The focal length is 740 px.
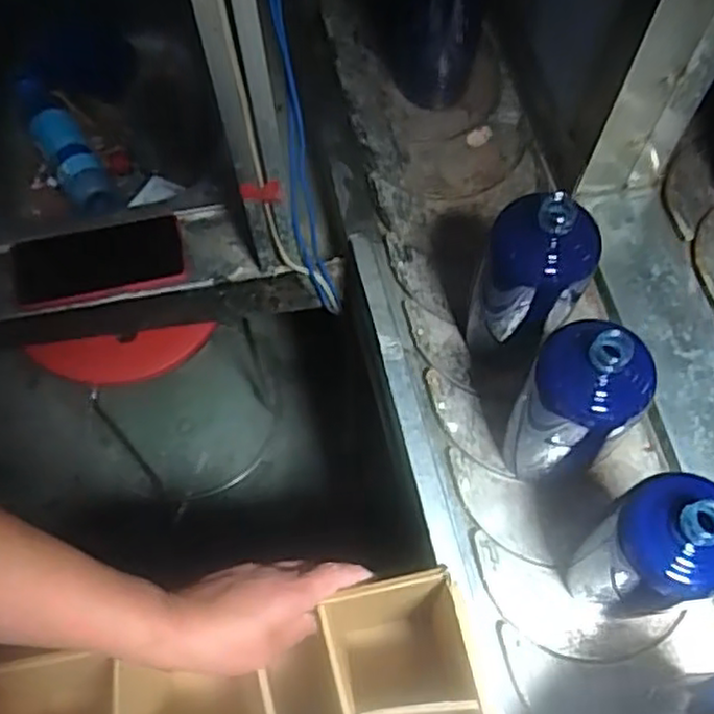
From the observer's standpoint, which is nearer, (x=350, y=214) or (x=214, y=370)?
(x=350, y=214)

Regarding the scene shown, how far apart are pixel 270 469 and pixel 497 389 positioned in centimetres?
74.8

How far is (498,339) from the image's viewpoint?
2.188 ft

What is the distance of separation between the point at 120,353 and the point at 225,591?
591 millimetres

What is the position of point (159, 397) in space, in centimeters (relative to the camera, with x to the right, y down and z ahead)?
(-36.5, 7.8, 137.0)

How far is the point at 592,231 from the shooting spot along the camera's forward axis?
0.552m

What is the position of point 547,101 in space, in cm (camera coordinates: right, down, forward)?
(19.4, -25.6, 78.9)

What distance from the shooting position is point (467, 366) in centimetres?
68.1

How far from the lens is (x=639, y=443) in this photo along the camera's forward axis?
653 millimetres

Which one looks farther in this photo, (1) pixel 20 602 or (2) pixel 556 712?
(2) pixel 556 712

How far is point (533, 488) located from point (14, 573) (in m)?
0.416

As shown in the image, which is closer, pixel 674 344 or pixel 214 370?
pixel 674 344

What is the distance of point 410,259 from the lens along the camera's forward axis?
2.395 feet

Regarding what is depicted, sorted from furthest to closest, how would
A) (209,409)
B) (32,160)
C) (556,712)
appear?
(209,409)
(32,160)
(556,712)

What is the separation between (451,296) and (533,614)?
0.961 ft

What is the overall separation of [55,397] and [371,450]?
1.913 feet

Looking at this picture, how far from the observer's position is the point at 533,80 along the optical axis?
809mm

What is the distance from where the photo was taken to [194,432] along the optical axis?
135.1 cm

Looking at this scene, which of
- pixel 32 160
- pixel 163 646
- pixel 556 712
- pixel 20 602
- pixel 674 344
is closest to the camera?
pixel 20 602

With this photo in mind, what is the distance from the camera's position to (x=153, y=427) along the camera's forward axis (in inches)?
52.94

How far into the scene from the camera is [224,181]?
0.798 meters

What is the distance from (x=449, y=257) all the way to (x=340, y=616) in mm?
352

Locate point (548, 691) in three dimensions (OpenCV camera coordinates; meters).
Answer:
(0.147, 0.257, 0.549)
